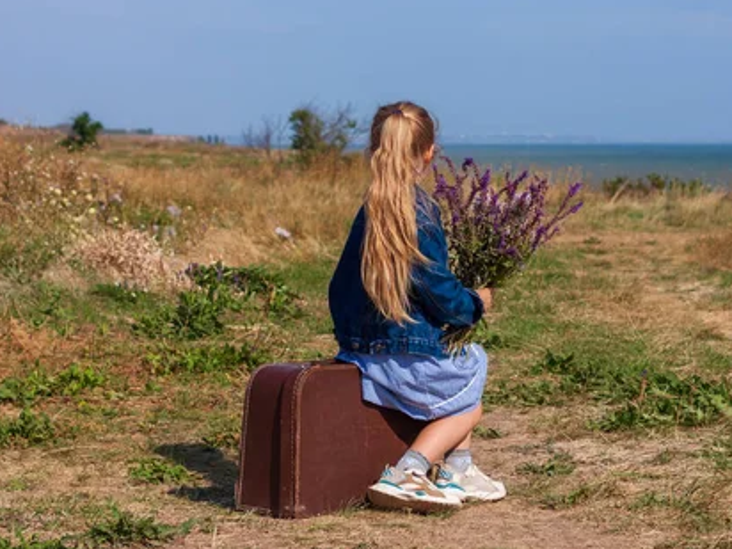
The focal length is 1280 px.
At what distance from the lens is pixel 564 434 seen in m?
6.62

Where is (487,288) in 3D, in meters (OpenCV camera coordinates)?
(0.52, 0.06, 5.50)

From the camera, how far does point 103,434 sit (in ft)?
22.2

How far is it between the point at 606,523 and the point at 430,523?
683 millimetres

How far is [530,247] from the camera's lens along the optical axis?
18.5ft

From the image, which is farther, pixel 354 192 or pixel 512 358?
pixel 354 192

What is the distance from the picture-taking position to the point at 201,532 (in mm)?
4944

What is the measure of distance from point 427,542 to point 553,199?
17.0m

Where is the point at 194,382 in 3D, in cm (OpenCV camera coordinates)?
(-105, 66, 789)

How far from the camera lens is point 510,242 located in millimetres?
5582

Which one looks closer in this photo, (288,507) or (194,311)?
(288,507)

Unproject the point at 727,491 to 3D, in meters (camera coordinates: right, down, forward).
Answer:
(1.46, 0.88, 5.14)

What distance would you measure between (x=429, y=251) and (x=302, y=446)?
923mm

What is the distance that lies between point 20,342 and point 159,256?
302 cm

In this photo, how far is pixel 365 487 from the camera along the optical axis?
17.4 feet

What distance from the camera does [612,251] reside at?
1616cm

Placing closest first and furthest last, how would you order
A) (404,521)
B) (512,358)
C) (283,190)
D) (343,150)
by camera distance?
(404,521) < (512,358) < (283,190) < (343,150)

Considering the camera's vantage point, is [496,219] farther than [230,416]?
No

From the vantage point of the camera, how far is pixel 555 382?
7.90 meters

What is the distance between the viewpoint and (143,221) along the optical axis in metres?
13.6

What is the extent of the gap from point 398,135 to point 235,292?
5.67 m

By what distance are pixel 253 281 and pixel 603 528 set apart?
6.18 m

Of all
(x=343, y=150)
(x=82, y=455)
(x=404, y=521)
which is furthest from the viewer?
(x=343, y=150)
